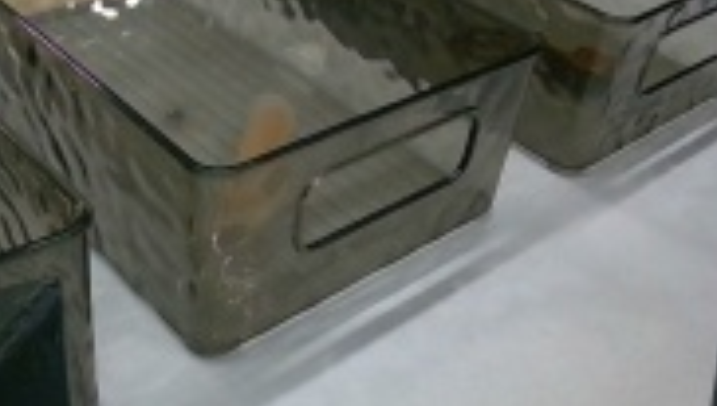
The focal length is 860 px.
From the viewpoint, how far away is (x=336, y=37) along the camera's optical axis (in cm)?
40.2

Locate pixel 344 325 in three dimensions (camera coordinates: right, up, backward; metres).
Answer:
(-0.005, -0.043, -0.298)

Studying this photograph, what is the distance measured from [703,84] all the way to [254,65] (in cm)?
22.7

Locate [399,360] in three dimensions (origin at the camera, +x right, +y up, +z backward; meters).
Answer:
(0.014, -0.054, -0.287)

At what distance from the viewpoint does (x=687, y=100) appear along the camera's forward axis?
43.7 cm

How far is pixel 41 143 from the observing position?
311mm

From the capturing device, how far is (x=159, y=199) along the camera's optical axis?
25.3 centimetres

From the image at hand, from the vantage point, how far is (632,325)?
31.8 centimetres

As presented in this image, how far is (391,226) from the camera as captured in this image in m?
0.31

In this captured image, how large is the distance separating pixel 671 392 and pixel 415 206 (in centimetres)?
10.9

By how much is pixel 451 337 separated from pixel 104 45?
24.4 cm

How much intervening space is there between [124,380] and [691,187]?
27.2cm

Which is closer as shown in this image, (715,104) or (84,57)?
(84,57)

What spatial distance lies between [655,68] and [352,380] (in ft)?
0.69

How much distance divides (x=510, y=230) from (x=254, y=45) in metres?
0.18

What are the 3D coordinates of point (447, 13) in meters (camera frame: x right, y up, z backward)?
(0.035, 0.075, -0.347)

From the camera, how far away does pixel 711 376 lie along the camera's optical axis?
301mm

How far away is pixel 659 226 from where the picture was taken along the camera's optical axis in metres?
0.37

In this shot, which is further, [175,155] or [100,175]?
[100,175]

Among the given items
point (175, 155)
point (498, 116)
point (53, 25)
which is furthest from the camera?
point (53, 25)

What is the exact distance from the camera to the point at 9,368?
0.08 meters

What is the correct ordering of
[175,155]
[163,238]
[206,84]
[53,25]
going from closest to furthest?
[175,155] → [163,238] → [206,84] → [53,25]

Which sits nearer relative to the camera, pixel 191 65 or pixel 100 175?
pixel 100 175
